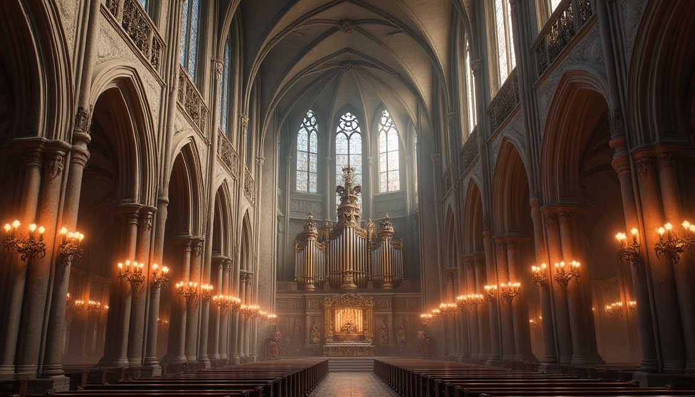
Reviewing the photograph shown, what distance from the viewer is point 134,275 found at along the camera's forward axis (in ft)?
49.6

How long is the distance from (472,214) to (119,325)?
1621 centimetres

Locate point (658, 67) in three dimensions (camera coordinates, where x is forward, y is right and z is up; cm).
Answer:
(1131, 613, 258)

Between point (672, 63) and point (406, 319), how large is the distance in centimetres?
2821

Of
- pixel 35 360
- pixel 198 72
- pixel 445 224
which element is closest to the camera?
pixel 35 360

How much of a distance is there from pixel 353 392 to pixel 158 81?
1093 centimetres

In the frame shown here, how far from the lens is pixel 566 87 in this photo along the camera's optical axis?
1509cm

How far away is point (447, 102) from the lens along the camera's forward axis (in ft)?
96.7

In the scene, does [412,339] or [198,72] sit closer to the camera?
[198,72]

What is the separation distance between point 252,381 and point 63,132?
19.9ft

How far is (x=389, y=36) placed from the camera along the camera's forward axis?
33379 mm

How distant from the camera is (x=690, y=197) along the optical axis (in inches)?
438

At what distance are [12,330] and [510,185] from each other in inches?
633

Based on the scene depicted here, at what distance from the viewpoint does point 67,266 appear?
11.2 meters

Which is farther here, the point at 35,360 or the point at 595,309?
the point at 595,309

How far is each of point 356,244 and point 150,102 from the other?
23650mm

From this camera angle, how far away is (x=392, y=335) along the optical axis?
3722cm

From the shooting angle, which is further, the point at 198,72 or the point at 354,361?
the point at 354,361

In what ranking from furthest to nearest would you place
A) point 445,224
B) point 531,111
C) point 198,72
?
point 445,224
point 198,72
point 531,111

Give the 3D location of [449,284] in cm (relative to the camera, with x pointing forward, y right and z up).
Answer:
(3096, 551, -463)

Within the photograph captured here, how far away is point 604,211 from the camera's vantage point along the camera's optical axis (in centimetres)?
2962

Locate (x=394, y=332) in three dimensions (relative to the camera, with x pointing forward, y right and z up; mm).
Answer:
(37277, 3037, -8694)

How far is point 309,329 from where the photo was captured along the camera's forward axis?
121 feet
